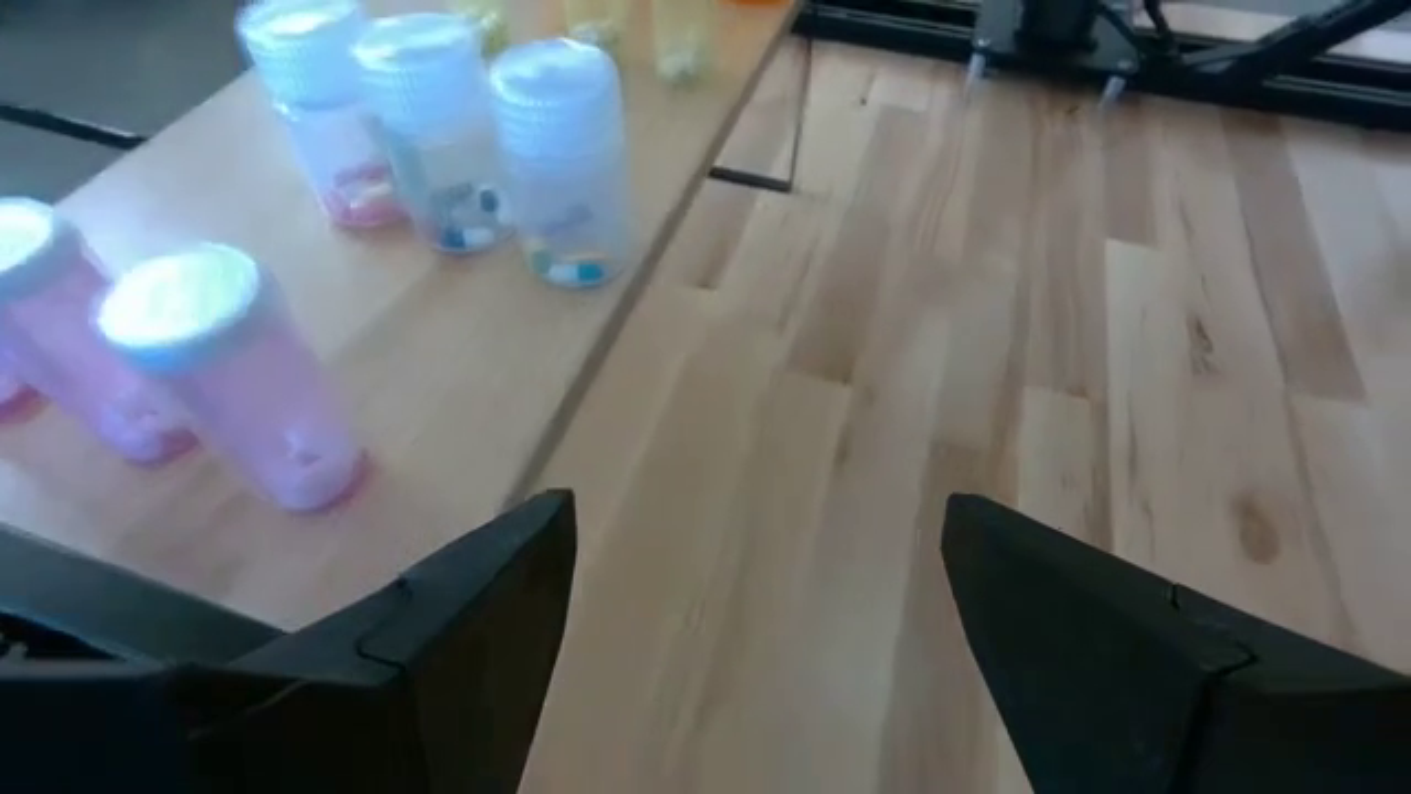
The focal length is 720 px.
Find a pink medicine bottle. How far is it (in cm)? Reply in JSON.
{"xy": [311, 40], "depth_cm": 20.4}
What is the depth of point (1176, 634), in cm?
6.4
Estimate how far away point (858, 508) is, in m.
0.335
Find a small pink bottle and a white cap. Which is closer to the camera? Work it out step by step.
Small pink bottle: at (192, 316), depth ≈ 12.3 cm
White cap: at (419, 47), depth ≈ 18.4 cm
Comparison: 12.3 < 18.4
Answer: small pink bottle
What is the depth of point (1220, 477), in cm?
34.6
